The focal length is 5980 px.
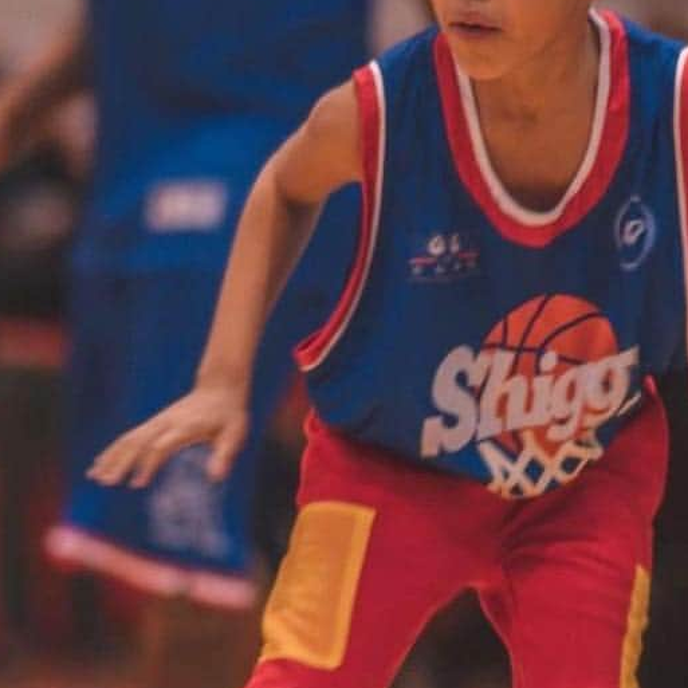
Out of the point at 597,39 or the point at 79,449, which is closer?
the point at 597,39

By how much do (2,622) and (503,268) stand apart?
43.7ft

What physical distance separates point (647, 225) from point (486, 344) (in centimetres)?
21

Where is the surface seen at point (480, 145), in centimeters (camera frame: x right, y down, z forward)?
(15, -21, 636)

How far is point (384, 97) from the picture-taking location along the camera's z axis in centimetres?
640

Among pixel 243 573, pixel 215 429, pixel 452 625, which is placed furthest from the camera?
pixel 452 625

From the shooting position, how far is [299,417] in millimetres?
15707

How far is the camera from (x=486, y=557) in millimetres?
6526

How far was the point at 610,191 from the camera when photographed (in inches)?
250

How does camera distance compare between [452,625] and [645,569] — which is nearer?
[645,569]

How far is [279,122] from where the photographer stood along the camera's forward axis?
8.92m

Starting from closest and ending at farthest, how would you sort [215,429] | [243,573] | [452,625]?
[215,429], [243,573], [452,625]

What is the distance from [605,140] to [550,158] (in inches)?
2.9

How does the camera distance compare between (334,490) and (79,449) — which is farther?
(79,449)

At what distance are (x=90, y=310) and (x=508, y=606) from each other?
273 cm

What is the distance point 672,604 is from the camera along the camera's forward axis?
15.9m

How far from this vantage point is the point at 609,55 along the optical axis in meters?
6.44

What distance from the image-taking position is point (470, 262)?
6.35 m

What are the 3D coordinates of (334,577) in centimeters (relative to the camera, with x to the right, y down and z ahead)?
(-1, 25, 633)

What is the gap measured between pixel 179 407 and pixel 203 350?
2626mm

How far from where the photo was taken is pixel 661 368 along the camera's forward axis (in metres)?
6.46

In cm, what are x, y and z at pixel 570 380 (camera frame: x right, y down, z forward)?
(24, 4, 637)

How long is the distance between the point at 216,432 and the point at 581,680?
0.48 meters
